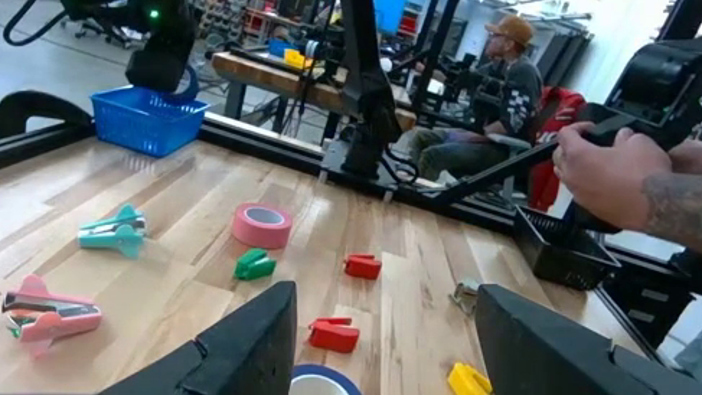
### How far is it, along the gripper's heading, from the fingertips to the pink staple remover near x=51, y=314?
Approximately 6.8 inches

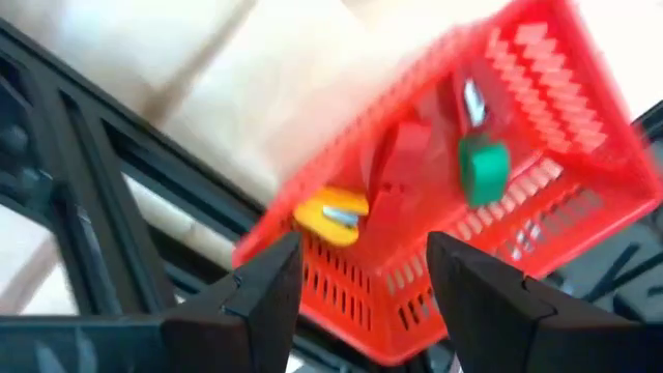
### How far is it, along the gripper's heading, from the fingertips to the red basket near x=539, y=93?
Approximately 2.3 inches

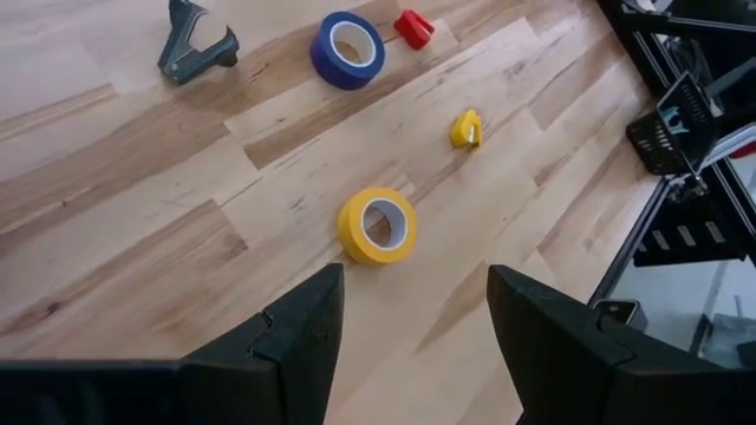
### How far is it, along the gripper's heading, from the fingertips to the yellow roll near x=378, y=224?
Approximately 8.5 inches

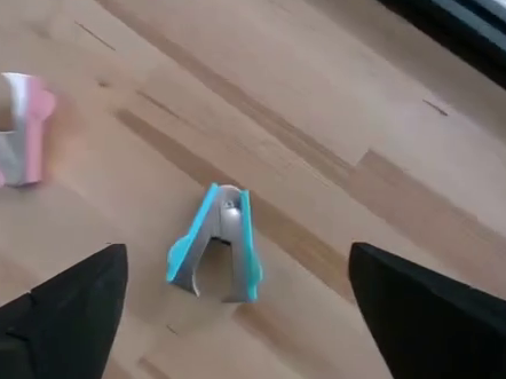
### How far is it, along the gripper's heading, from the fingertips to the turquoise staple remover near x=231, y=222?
Approximately 2.7 inches

